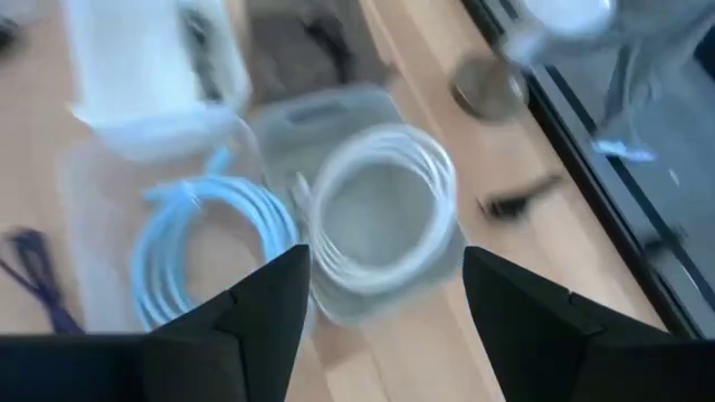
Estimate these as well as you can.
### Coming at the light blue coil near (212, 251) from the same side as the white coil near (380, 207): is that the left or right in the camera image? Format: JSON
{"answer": "right"}

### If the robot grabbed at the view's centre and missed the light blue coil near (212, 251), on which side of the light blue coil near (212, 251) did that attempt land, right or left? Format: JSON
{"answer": "right"}

